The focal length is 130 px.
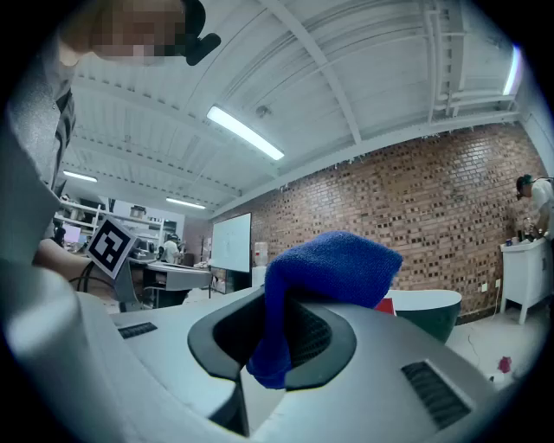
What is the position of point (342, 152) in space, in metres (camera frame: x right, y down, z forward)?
(1.247, -1.271, 2.097)

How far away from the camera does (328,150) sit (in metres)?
2.432

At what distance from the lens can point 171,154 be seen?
2.347m

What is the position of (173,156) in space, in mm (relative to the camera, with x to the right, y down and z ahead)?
(-2359, -1524, 2412)

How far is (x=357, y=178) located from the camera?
6.095ft

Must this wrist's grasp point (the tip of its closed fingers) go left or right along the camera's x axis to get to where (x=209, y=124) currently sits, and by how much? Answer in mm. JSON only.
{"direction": "left", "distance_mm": 1111}

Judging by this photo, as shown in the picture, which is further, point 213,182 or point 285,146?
point 213,182

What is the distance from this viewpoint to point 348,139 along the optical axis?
2.113 meters

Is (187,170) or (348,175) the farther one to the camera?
(187,170)

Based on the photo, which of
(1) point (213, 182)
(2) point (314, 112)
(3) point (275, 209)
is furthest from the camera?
(1) point (213, 182)

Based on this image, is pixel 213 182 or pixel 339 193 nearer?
pixel 339 193

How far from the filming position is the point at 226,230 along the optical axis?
2.526 meters

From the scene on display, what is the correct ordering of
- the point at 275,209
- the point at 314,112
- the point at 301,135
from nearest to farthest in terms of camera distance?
1. the point at 314,112
2. the point at 301,135
3. the point at 275,209

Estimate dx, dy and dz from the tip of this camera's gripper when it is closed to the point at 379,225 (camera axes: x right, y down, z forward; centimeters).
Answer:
(146.5, 0.2, 143.0)

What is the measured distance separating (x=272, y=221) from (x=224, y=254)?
1249 mm

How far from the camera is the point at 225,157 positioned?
2694mm

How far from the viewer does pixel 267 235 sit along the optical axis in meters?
2.972

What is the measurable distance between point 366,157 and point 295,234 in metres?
1.848

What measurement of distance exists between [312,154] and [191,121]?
2401 millimetres

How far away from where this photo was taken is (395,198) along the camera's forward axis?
4.703ft

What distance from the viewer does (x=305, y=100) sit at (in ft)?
4.887

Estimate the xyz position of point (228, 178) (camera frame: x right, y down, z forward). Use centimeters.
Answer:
(-134.1, -123.0, 353.9)

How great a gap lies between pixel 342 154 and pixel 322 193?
2.736 ft

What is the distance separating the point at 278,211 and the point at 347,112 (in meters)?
2.226

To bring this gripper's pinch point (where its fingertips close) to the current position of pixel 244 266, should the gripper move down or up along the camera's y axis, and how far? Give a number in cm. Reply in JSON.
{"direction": "down", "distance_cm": 68.1}

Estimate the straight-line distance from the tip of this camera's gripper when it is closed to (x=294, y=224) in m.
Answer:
2.441

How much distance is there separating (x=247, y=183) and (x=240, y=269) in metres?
2.646
